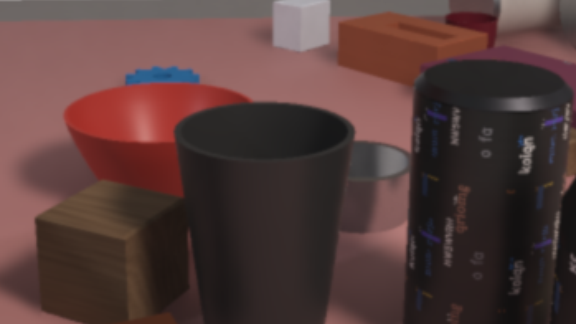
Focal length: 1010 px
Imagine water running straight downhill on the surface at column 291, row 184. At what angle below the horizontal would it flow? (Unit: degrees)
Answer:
83°
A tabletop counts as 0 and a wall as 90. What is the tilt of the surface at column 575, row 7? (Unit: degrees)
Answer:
90°
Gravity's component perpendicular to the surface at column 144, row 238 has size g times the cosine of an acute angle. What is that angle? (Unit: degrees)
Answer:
89°
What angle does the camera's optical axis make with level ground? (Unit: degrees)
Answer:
21°
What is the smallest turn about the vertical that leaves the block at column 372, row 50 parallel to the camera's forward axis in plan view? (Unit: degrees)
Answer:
42°
